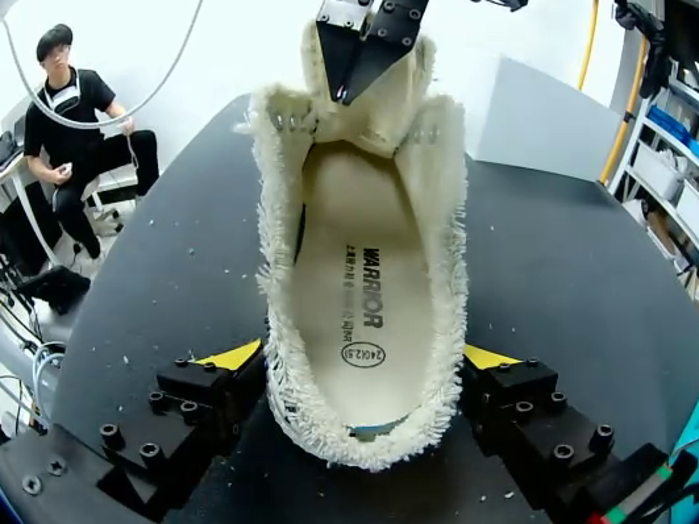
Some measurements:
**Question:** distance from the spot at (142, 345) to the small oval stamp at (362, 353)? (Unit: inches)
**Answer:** 4.8 in

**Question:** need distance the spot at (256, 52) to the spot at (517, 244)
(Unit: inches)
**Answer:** 59.8 in

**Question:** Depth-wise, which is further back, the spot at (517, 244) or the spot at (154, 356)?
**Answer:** the spot at (517, 244)

